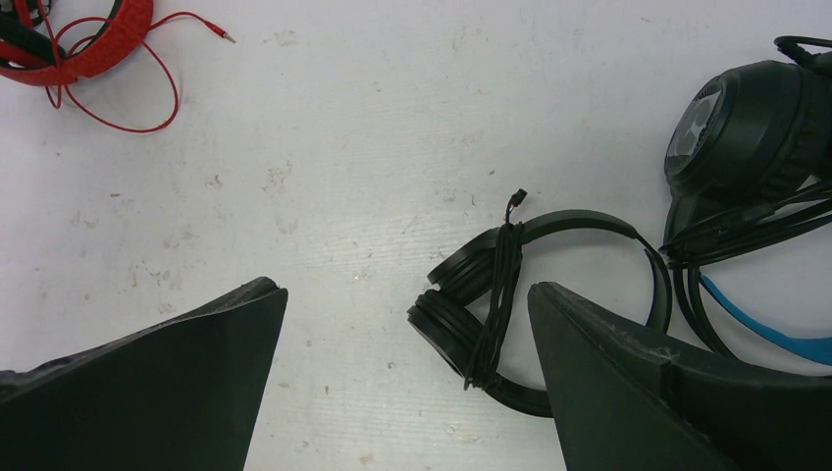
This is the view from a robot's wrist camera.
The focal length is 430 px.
If the arm picks up objects in order from the left of the image to the right, which does it grab first, the blue strip located at (x=805, y=347) or the black headphones located at (x=441, y=318)? Answer in JSON.
Answer:
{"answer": "the black headphones"}
Numbering them 1 and 2 from the right in this photo, which gets number 1, the blue strip located at (x=805, y=347) or the black headphones located at (x=441, y=318)? Answer in JSON.
Answer:
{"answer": "the blue strip"}
